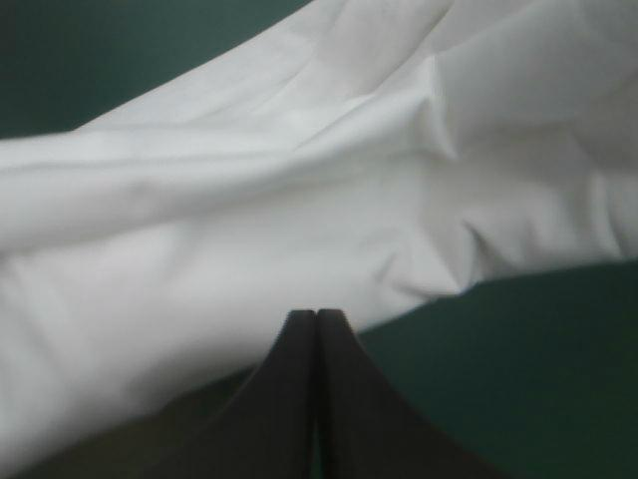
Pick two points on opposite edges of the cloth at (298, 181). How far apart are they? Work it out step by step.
Actual size ≈ 12.0 cm
Endpoints: (249, 41), (343, 308)
Size in the image = √((343 - 249)² + (308 - 41)²) = 283 px
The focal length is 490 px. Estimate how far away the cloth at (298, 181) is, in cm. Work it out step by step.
Depth = focal length · actual size / size in the image = 490 · 12.0 / 283 = 20.8 cm
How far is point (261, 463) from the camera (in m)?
0.060
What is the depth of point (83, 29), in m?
0.202
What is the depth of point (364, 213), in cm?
21.9
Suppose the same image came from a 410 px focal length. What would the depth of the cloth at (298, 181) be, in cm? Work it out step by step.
Depth = focal length · actual size / size in the image = 410 · 12.0 / 283 = 17.4 cm
